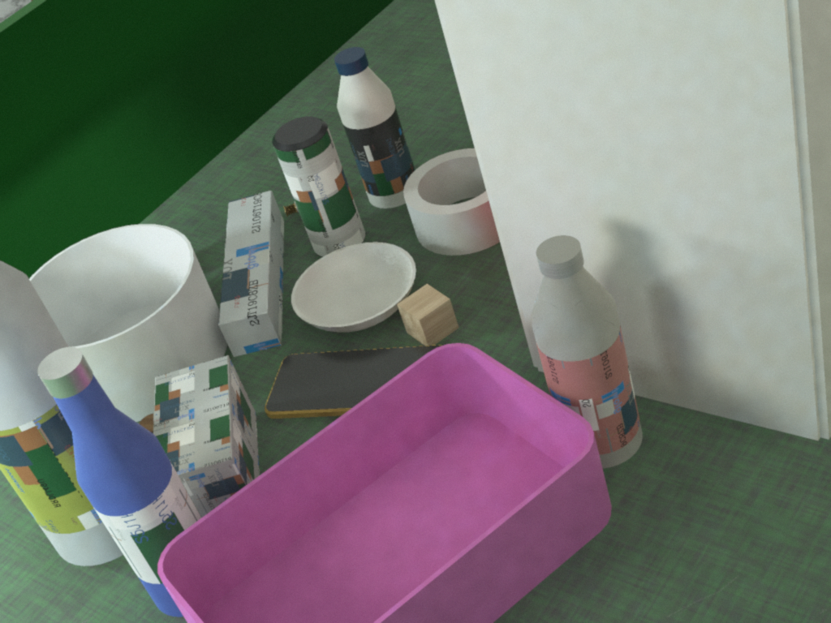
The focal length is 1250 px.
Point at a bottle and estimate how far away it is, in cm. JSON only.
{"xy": [121, 470], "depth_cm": 83.0}
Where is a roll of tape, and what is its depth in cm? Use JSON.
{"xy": [453, 221], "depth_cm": 113.9}
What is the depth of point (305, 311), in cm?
113.0
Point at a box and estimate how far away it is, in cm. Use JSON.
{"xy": [207, 431], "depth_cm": 96.2}
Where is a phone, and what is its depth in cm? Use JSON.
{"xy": [335, 380], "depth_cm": 106.3}
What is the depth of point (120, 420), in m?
0.831
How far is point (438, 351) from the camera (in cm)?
95.3
